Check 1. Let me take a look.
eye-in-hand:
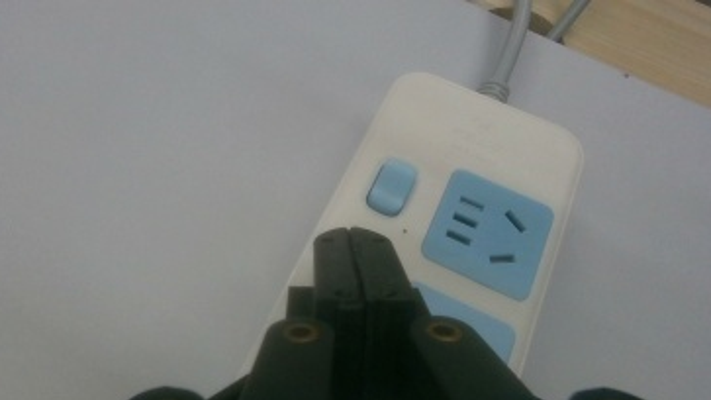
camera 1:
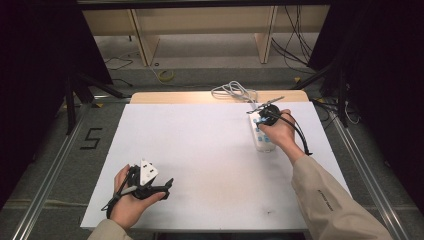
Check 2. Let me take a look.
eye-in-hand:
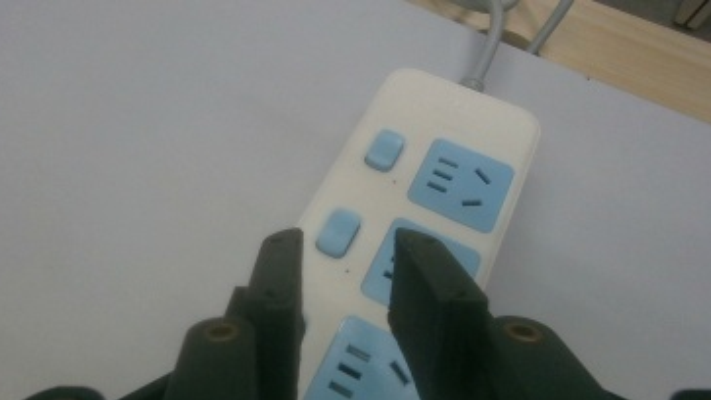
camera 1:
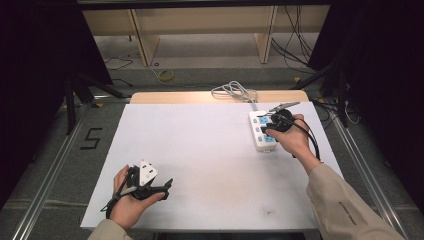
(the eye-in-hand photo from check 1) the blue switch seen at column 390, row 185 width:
0.013m
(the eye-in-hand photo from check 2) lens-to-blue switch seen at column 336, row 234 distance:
0.159m
